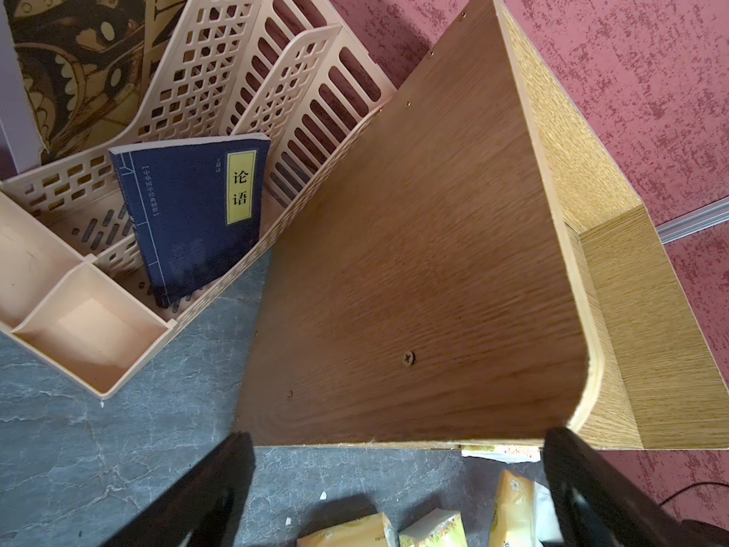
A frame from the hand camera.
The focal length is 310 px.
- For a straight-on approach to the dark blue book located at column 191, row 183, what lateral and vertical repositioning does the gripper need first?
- left by 20.0 centimeters / up by 2.5 centimeters
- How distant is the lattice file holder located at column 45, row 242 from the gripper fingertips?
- 35.6 centimeters
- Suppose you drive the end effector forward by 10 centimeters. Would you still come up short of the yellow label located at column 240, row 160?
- yes
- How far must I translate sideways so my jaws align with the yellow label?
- left by 16.5 centimeters
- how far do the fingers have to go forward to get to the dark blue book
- 23.7 centimeters
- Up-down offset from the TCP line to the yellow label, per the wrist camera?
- up by 4.0 centimeters
